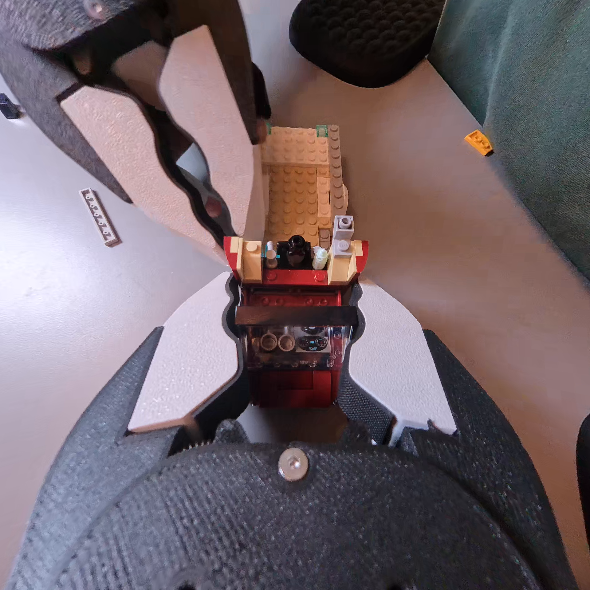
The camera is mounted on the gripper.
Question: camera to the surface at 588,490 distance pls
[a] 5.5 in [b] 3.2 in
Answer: a

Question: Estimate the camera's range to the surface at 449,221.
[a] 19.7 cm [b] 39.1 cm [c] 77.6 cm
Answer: a

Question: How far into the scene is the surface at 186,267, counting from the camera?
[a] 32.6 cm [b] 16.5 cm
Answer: b

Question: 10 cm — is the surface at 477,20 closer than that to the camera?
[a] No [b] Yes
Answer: a

